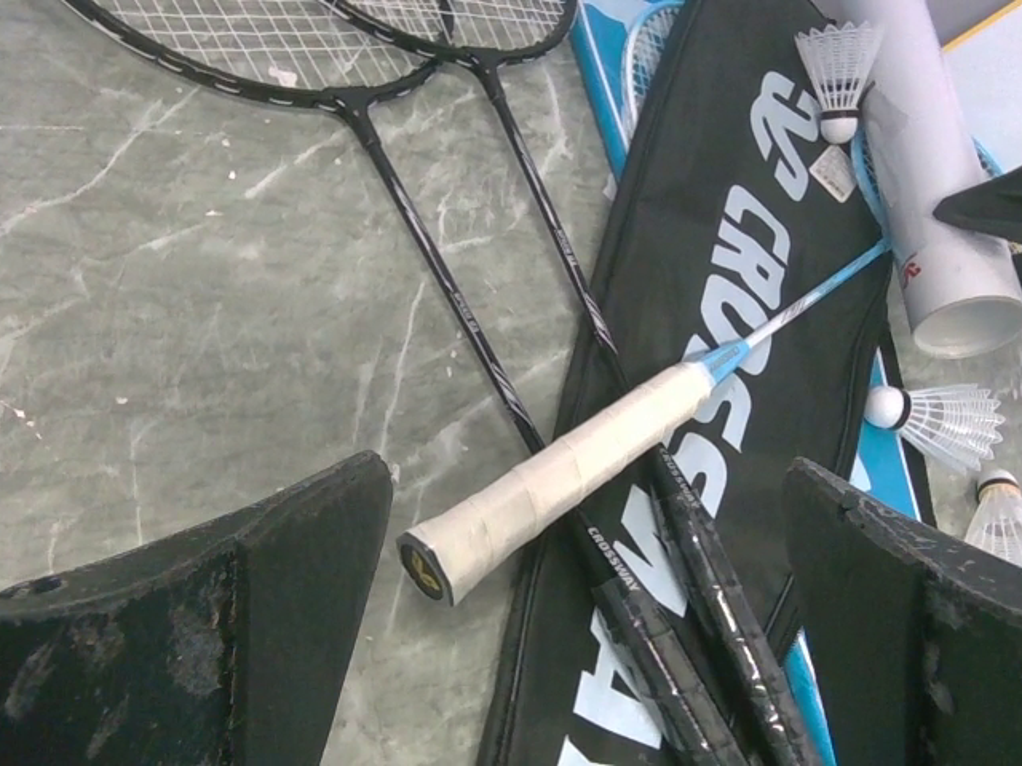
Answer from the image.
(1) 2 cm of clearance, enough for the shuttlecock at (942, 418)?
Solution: No.
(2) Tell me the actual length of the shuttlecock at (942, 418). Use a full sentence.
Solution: Lengthwise, the shuttlecock at (942, 418) comes in at around 7.7 cm.
